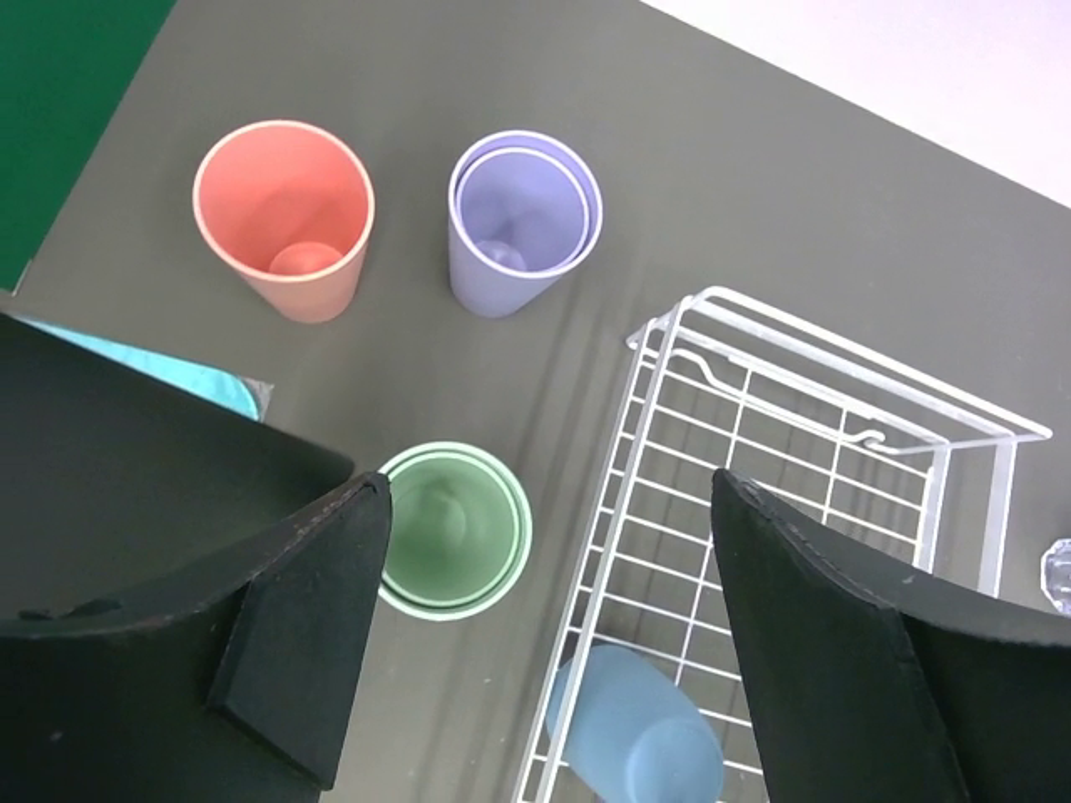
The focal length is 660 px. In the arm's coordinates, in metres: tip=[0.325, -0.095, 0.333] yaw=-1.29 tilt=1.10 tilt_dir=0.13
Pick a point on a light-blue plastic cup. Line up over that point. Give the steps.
Light-blue plastic cup: pixel (641, 745)
Going straight down, the gripper lands at: (425, 522)
Gap right in the image ≈ 0.092 m
Gap up in the image ≈ -0.108 m
Image right, in the arm's axes = (cos(yaw), sin(yaw)) = (cos(-1.29), sin(-1.29)) = (0.277, -0.961)
Image up, in the arm's axes = (-sin(yaw), cos(yaw)) = (0.961, 0.277)
Move = gap right × image right + gap up × image up = 0.092 × (0.277, -0.961) + (-0.108) × (0.961, 0.277) = (-0.078, -0.118) m
Goal = tip + move = (0.325, -0.095) + (-0.078, -0.118) = (0.247, -0.213) m
Length of the move = √((-0.078)² + (-0.118)²) = 0.141 m
Lined up before the move (within 0.02 m)? 0.141 ≥ 0.02, so no
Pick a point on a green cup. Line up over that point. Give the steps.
Green cup: pixel (459, 547)
Going straight down, the gripper lands at: (425, 522)
Gap right in the image ≈ 0.023 m
Gap up in the image ≈ -0.017 m
Image right, in the arm's axes = (cos(yaw), sin(yaw)) = (cos(-1.29), sin(-1.29)) = (0.277, -0.961)
Image up, in the arm's axes = (-sin(yaw), cos(yaw)) = (0.961, 0.277)
Move = gap right × image right + gap up × image up = 0.023 × (0.277, -0.961) + (-0.017) × (0.961, 0.277) = (-0.010, -0.027) m
Goal = tip + move = (0.325, -0.095) + (-0.010, -0.027) = (0.315, -0.122) m
Length of the move = √((-0.010)² + (-0.027)²) = 0.029 m
Lined up before the move (within 0.02 m)? 0.029 ≥ 0.02, so no
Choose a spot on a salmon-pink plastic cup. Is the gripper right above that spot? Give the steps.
Salmon-pink plastic cup: pixel (285, 201)
Going straight down, the gripper lands at: (425, 522)
Gap right in the image ≈ -0.099 m
Gap up in the image ≈ 0.191 m
Image right, in the arm's axes = (cos(yaw), sin(yaw)) = (cos(-1.29), sin(-1.29)) = (0.277, -0.961)
Image up, in the arm's axes = (-sin(yaw), cos(yaw)) = (0.961, 0.277)
Move = gap right × image right + gap up × image up = -0.099 × (0.277, -0.961) + 0.191 × (0.961, 0.277) = (0.156, 0.148) m
Goal = tip + move = (0.325, -0.095) + (0.156, 0.148) = (0.481, 0.053) m
Length of the move = √(0.156² + 0.148²) = 0.215 m
Lined up (within 0.02 m)? 0.215 ≥ 0.02, so no
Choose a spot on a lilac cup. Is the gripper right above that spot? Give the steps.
Lilac cup: pixel (526, 201)
Going straight down, the gripper lands at: (425, 522)
Gap right in the image ≈ 0.048 m
Gap up in the image ≈ 0.199 m
Image right, in the arm's axes = (cos(yaw), sin(yaw)) = (cos(-1.29), sin(-1.29)) = (0.277, -0.961)
Image up, in the arm's axes = (-sin(yaw), cos(yaw)) = (0.961, 0.277)
Move = gap right × image right + gap up × image up = 0.048 × (0.277, -0.961) + 0.199 × (0.961, 0.277) = (0.205, 0.009) m
Goal = tip + move = (0.325, -0.095) + (0.205, 0.009) = (0.530, -0.086) m
Length of the move = √(0.205² + 0.009²) = 0.205 m
Lined up (within 0.02 m)? 0.205 ≥ 0.02, so no
